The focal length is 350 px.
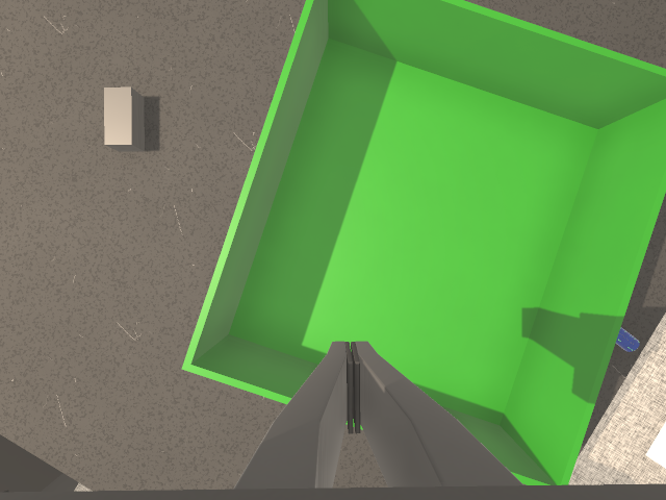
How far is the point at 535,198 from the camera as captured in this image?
0.326m

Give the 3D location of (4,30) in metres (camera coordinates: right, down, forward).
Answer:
(-0.309, -0.206, 0.329)

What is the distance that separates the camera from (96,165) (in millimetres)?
329

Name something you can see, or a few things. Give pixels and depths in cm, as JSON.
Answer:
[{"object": "block", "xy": [124, 119], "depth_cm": 30.8}, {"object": "bin", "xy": [447, 217], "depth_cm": 32.6}]

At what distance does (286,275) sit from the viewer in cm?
32.6

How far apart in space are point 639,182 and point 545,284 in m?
0.110

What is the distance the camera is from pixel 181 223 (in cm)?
32.9

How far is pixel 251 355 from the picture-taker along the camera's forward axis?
0.292 m

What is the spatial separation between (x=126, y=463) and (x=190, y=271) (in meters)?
0.190

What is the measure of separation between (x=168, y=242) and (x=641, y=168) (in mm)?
396

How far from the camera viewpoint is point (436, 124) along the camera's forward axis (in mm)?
326

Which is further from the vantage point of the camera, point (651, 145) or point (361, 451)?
point (361, 451)

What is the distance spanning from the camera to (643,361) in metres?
1.237

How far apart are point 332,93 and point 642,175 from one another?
25.6 cm

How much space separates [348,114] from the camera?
1.071ft

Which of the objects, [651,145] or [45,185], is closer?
[651,145]

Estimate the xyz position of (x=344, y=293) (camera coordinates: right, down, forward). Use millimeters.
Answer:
(11, 41, 326)
